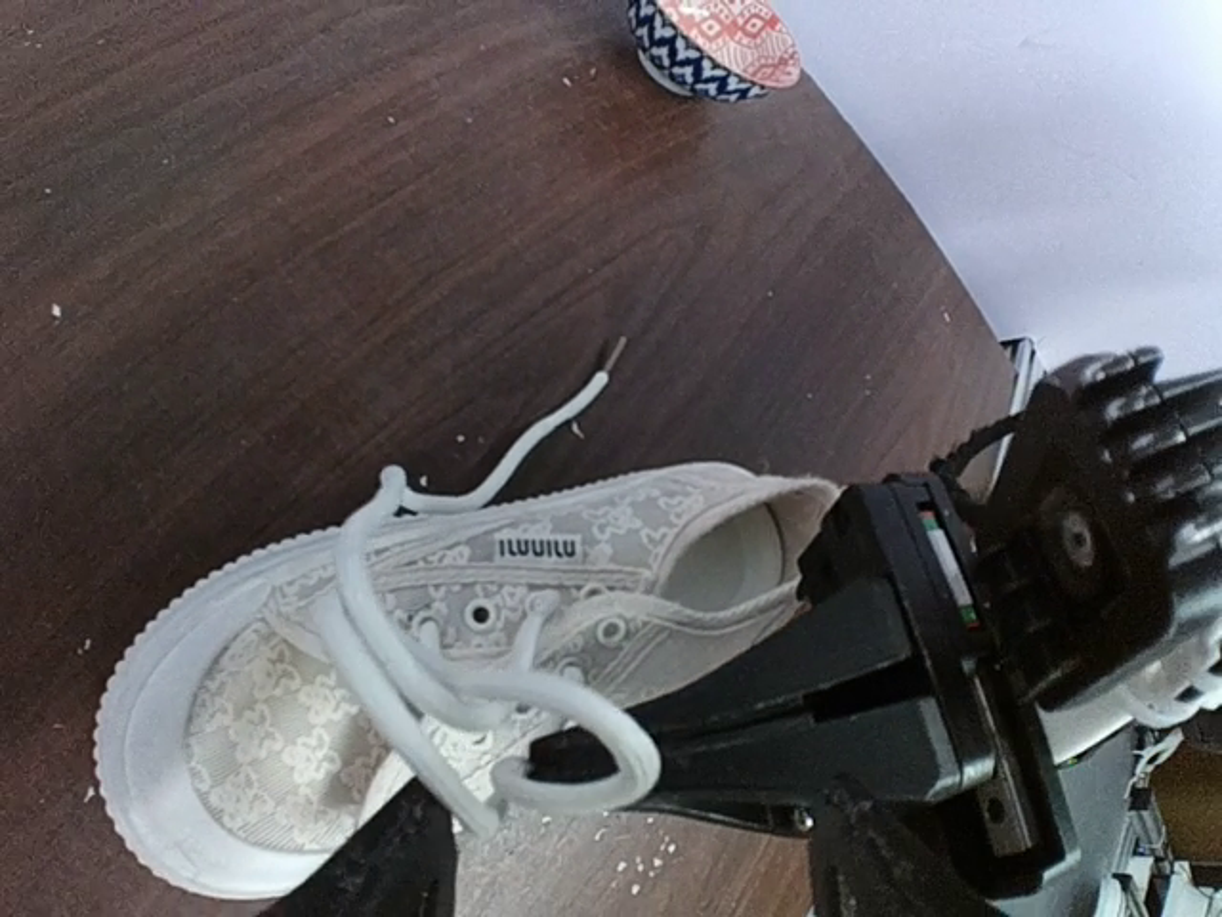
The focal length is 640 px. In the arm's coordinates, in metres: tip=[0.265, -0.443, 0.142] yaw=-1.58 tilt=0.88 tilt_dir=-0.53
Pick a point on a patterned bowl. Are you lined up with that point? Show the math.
Patterned bowl: at (736, 42)
Going straight down, the gripper lands at: (580, 792)
Error right in the image ≈ 0.128 m
Error up in the image ≈ 0.395 m
Image right, in the arm's axes = (cos(yaw), sin(yaw)) = (cos(-1.58), sin(-1.58)) = (-0.009, -1.000)
Image up, in the arm's axes = (-sin(yaw), cos(yaw)) = (1.000, -0.009)
Move = error right × image right + error up × image up = 0.128 × (-0.009, -1.000) + 0.395 × (1.000, -0.009) = (0.394, -0.132) m
Goal = tip + move = (0.265, -0.443) + (0.394, -0.132) = (0.659, -0.575) m
Length of the move = √(0.394² + (-0.132)²) = 0.416 m
Lined up (within 0.02 m)? 0.416 ≥ 0.02, so no
